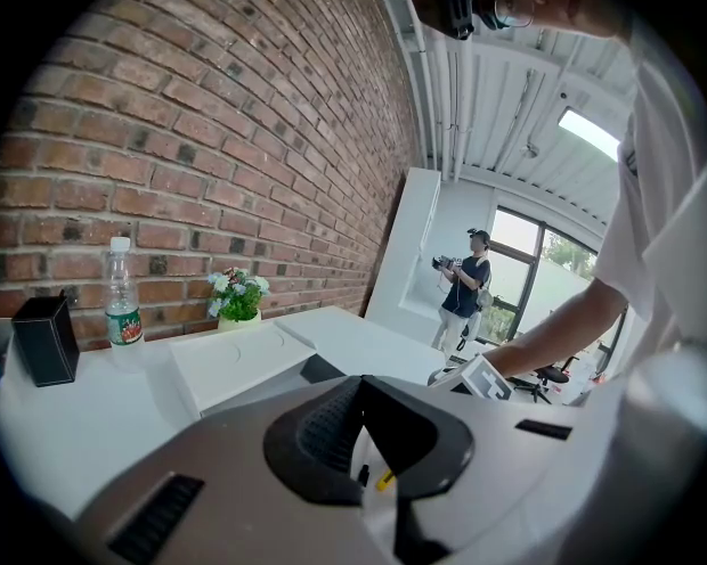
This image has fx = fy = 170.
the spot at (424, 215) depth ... 46.1 in
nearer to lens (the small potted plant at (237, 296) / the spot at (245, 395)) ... The spot at (245, 395)
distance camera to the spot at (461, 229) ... 81.8 in
